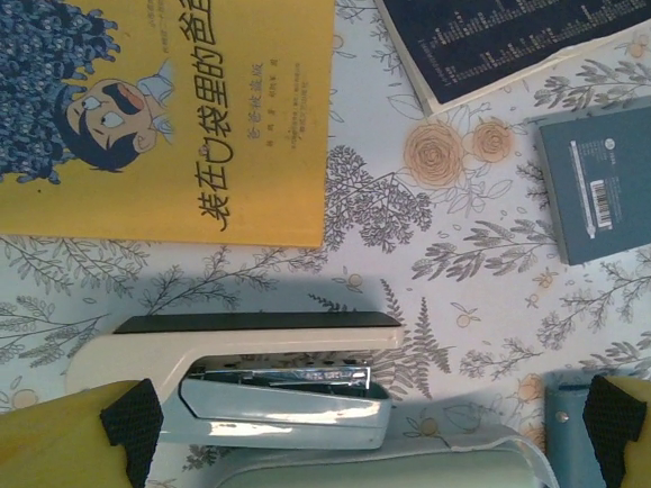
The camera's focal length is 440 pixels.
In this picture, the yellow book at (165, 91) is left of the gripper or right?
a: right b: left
b
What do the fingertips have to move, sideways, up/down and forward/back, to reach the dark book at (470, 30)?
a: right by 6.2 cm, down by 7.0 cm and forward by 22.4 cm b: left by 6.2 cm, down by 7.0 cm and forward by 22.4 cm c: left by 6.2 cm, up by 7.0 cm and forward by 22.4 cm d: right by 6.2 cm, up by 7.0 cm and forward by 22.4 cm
d
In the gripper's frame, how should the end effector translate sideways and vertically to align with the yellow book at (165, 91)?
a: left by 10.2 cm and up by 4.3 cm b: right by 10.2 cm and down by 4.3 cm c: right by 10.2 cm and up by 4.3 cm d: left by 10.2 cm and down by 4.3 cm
a
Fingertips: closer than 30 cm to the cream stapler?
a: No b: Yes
b
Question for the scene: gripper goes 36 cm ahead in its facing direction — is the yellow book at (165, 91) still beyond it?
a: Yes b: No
b
